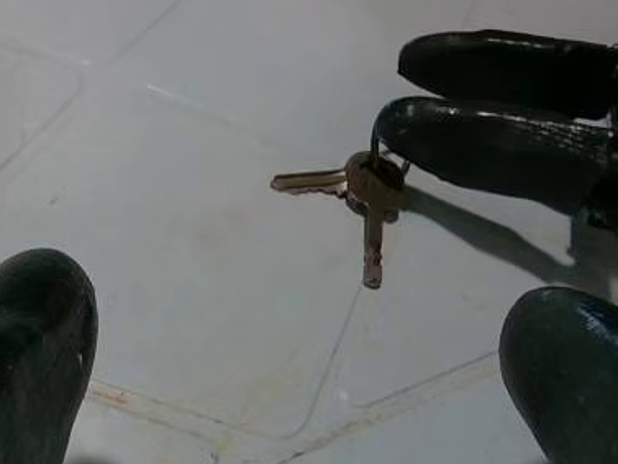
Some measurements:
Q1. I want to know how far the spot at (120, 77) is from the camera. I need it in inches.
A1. 8.9

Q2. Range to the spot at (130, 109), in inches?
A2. 8.6

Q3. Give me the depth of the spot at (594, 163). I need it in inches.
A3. 7.2

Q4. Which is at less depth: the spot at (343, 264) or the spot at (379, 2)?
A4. spot at (343, 264)

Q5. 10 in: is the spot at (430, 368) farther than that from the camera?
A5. No.

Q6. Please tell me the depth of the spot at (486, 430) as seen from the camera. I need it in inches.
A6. 7.1

